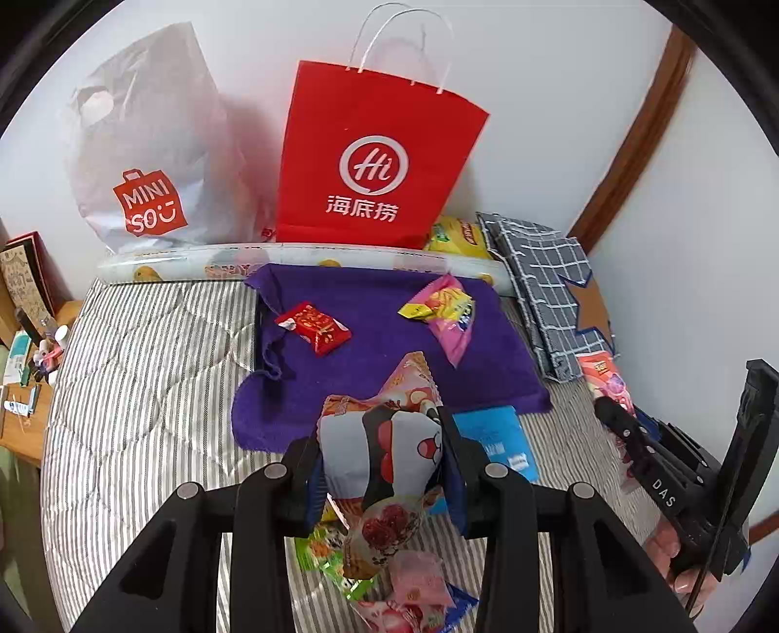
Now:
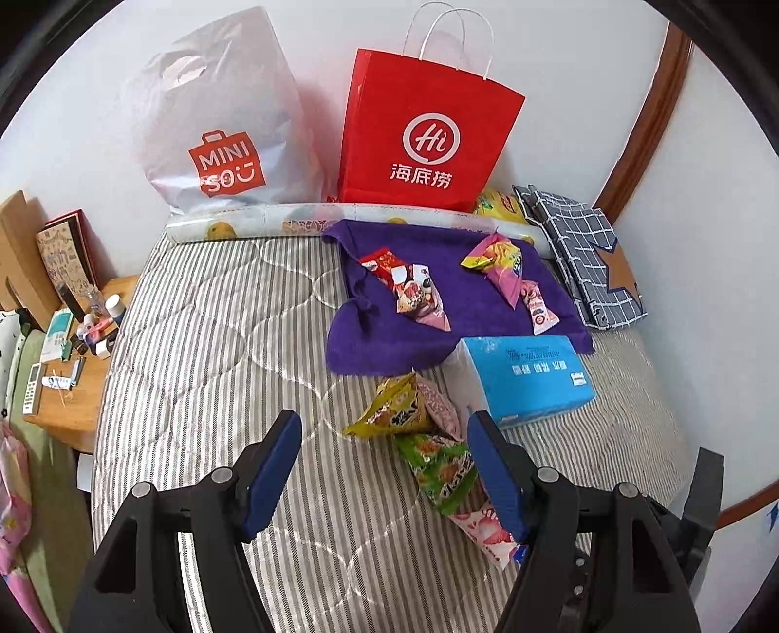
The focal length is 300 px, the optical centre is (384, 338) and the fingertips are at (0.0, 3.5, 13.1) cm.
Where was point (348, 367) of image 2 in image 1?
[253, 444]
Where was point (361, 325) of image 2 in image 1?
[269, 397]
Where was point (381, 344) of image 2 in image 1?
[288, 421]
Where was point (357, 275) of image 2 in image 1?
[274, 335]
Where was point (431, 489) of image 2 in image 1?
[334, 578]
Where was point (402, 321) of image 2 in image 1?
[318, 390]
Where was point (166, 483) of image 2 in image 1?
[97, 539]
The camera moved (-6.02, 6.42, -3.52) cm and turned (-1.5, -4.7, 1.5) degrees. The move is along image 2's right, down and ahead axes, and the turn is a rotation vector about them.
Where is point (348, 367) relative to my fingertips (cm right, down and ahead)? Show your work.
In image 1: (253, 444)
Lens distortion: too large to triangulate
Depth ≈ 28.5 cm
Right of the camera = (x - centre x) × depth / focal length = (348 - 384) × 28.5 / 300 = -3.4 cm
Down from the camera = (y - centre y) × depth / focal length = (367 - 338) × 28.5 / 300 = 2.8 cm
Offset = (right, down, depth) - fingertips = (-3.4, 2.8, 28.5) - (0.0, 3.5, 13.1) = (-3.4, -0.7, 15.4) cm
Between the fingers? no
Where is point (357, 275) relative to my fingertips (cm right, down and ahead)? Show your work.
In image 1: (274, 335)
Lens distortion: too large to triangulate
Depth ≈ 35.1 cm
Right of the camera = (x - centre x) × depth / focal length = (357 - 384) × 35.1 / 300 = -3.2 cm
Down from the camera = (y - centre y) × depth / focal length = (275 - 338) × 35.1 / 300 = -7.4 cm
Offset = (right, down, depth) - fingertips = (-3.2, -7.4, 35.1) - (0.0, 3.5, 13.1) = (-3.2, -10.9, 22.0) cm
Between the fingers? no
